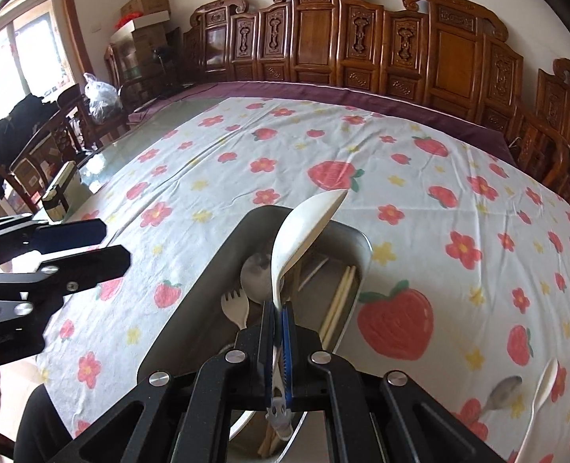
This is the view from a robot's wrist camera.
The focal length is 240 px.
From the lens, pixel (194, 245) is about 28.4 cm away.
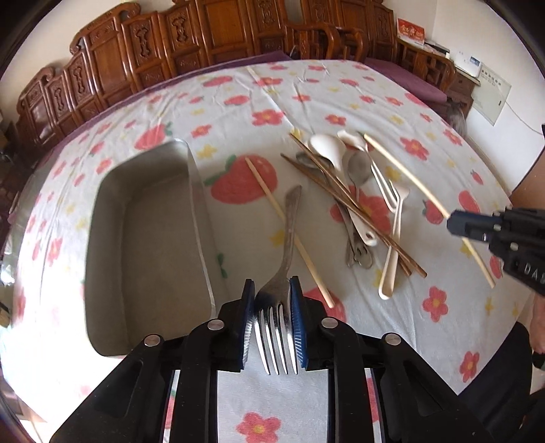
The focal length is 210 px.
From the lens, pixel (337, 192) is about 21.1 cm away.
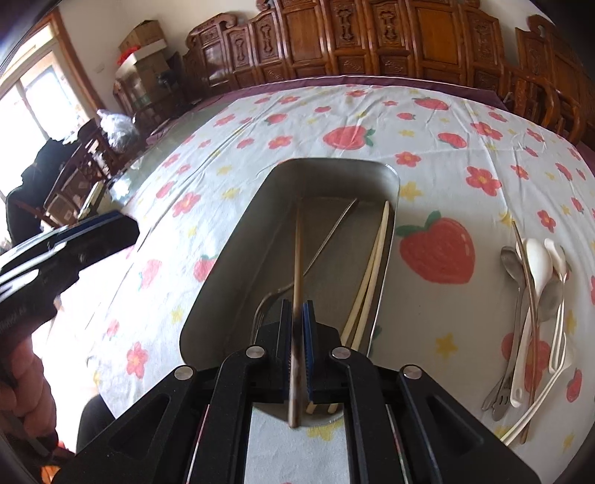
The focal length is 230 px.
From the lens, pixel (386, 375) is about 7.1 cm away.
